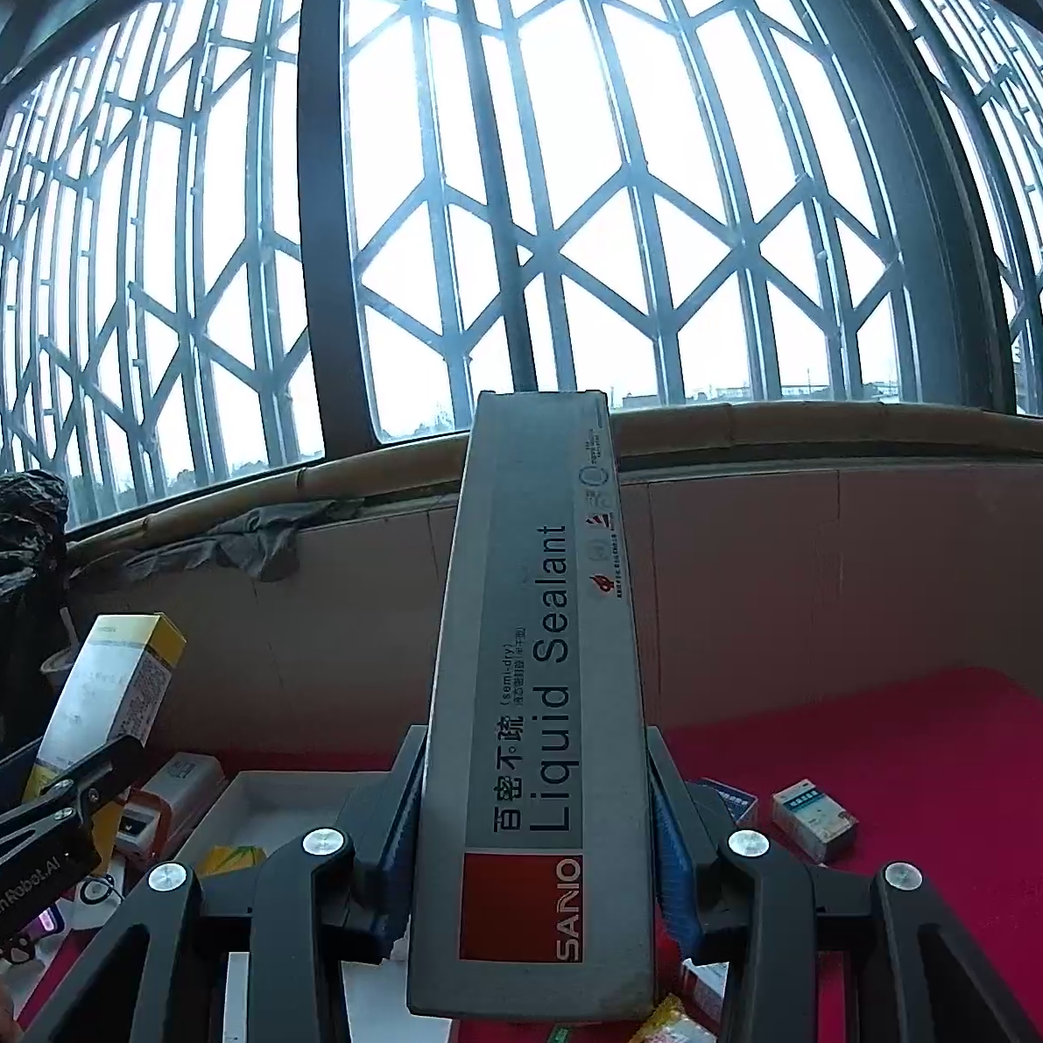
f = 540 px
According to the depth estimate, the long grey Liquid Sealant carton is 11 centimeters from the camera.
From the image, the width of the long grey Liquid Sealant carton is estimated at 4 centimeters.
